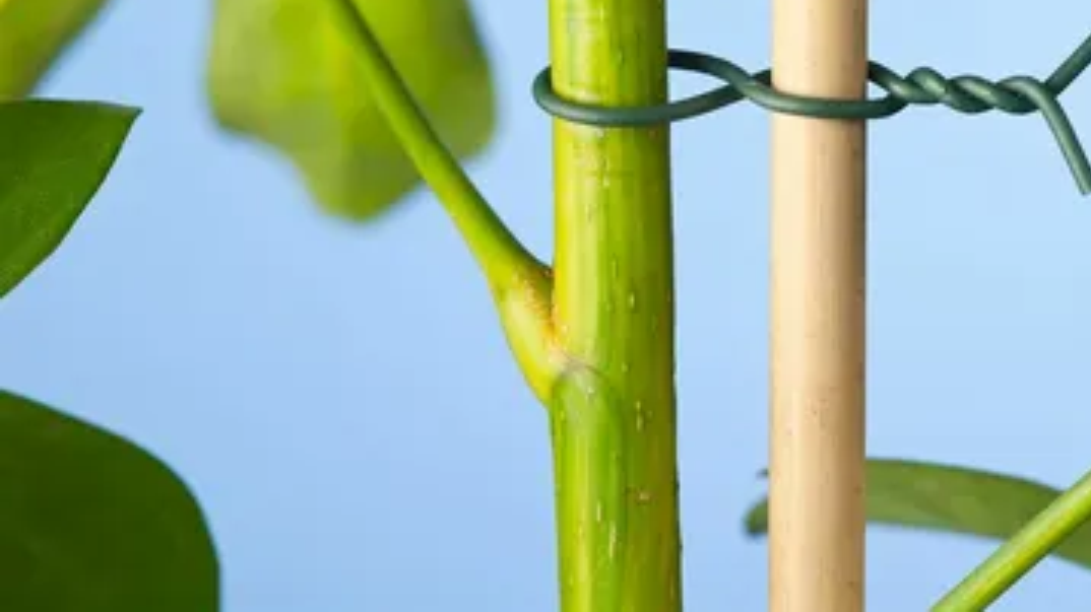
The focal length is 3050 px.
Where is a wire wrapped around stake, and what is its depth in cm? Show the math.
Location: (863, 105)
Edges: (534, 92), (1065, 111)
Apparent size = √((1065 - 534)² + (111 - 92)²) = 531 px
True size ≈ 5.3 cm
Depth = focal length × true size / apparent size = 3050 × 5.3 / 531 = 30.4 cm
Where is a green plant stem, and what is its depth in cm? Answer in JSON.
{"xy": [419, 132], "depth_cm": 32.7}
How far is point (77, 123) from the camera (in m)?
0.32
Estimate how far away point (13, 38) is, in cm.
49.0
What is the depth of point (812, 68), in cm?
30.5
